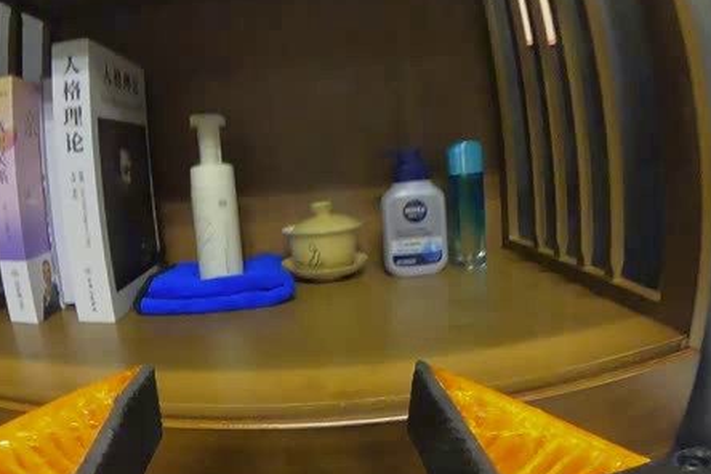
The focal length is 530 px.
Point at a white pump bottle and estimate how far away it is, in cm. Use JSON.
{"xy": [215, 202], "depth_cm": 49.0}
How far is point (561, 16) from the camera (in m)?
0.379
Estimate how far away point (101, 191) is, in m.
0.411
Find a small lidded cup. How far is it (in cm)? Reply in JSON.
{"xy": [324, 241], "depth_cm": 48.9}
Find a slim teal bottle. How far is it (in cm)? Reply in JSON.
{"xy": [466, 202], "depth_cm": 49.8}
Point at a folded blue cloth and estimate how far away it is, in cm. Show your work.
Location: (218, 285)
Edge pixels: (143, 295), (292, 277)
Apparent size = sqrt((292 - 143)**2 + (295 - 277)**2) = 150 px
Physical size ~ 13.0 cm
Distance = focal length * physical size / apparent size = 530 * 13.0 / 150 = 45.9 cm
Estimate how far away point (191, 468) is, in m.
0.239
